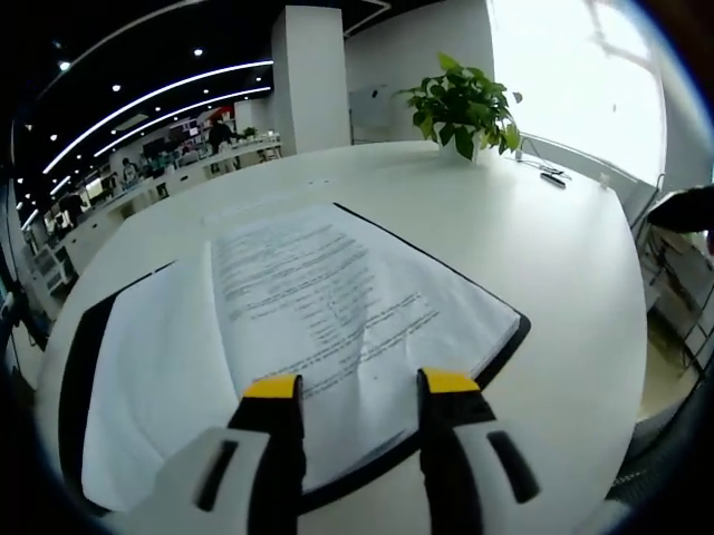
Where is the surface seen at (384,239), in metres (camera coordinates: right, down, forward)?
(0.025, -0.028, 0.233)

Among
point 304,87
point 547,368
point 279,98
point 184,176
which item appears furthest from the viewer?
point 279,98

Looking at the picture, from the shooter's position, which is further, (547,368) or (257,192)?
(257,192)

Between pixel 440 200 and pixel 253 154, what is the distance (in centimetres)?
476.4

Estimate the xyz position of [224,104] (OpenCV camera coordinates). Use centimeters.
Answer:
(-361.2, -437.4, 438.8)

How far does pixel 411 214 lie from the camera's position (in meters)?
0.31

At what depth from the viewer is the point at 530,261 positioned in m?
0.21

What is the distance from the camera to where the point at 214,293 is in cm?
18.3

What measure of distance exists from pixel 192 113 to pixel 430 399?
7.20 meters

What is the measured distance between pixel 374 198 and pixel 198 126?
5149 millimetres

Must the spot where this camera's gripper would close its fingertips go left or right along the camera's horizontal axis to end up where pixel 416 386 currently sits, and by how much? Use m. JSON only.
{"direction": "right", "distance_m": 0.026}

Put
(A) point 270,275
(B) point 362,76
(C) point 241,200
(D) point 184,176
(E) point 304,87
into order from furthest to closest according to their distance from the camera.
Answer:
1. (B) point 362,76
2. (E) point 304,87
3. (D) point 184,176
4. (C) point 241,200
5. (A) point 270,275

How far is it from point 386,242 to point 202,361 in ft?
0.62

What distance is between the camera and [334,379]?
0.12 metres

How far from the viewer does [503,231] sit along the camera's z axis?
0.878 ft

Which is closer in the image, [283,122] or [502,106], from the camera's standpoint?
[502,106]

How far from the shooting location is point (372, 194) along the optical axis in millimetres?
390

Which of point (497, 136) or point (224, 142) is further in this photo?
point (224, 142)

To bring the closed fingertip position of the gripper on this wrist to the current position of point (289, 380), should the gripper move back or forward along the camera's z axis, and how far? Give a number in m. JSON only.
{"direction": "back", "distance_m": 0.026}

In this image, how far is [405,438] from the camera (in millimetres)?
91

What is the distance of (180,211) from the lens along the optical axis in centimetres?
46.3

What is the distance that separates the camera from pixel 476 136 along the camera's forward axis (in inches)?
21.99

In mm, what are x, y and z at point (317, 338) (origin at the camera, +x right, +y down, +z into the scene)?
(-26, 44, 140)

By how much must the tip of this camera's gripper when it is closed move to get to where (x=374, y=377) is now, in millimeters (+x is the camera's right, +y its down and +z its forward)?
(4, 0, 0)

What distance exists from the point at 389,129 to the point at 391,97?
46.6cm

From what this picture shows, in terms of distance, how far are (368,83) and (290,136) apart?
4.796 feet

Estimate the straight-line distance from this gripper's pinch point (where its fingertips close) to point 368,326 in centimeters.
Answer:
3.6
